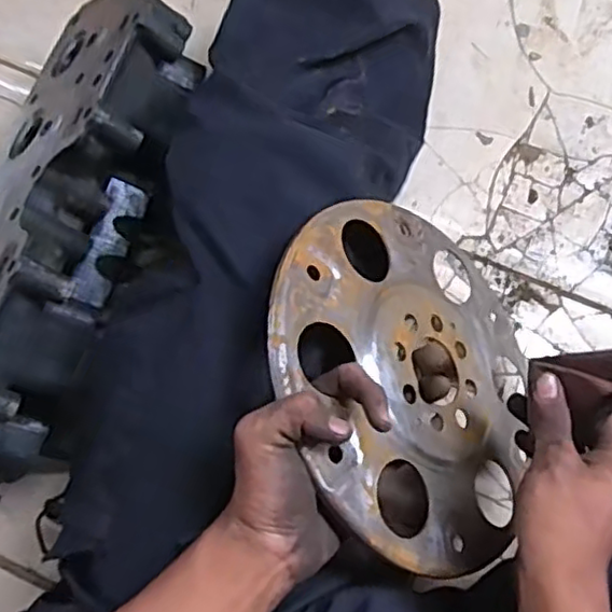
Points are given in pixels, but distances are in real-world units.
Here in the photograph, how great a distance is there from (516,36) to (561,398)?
1.507 feet

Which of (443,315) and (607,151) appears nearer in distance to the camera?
(443,315)

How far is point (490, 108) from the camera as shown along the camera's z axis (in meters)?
0.707

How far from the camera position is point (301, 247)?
1.511 ft

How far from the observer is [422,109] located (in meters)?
0.680

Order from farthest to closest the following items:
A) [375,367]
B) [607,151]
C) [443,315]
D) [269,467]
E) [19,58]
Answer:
[19,58] → [607,151] → [443,315] → [375,367] → [269,467]

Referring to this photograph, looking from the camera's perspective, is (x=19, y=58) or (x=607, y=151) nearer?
(x=607, y=151)

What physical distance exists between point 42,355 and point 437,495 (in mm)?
294

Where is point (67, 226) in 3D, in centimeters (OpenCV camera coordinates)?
(-18.1, -6.2, 58.3)

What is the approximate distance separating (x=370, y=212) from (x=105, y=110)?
0.677 feet

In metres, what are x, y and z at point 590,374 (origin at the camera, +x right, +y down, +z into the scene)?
(0.179, 0.043, 0.425)

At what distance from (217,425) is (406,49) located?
395mm

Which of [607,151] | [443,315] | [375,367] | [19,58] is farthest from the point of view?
[19,58]

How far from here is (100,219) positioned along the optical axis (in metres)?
0.609

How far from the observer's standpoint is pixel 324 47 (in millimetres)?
610

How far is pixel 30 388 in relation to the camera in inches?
21.08

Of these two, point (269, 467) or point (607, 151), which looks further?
point (607, 151)

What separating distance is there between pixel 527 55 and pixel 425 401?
1.426 ft

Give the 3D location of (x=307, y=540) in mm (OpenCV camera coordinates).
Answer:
(2, 132, 405)

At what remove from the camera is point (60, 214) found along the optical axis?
0.576m

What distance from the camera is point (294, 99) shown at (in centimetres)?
57.1

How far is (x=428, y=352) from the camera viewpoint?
1.566 ft

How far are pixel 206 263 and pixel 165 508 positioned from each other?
152 mm
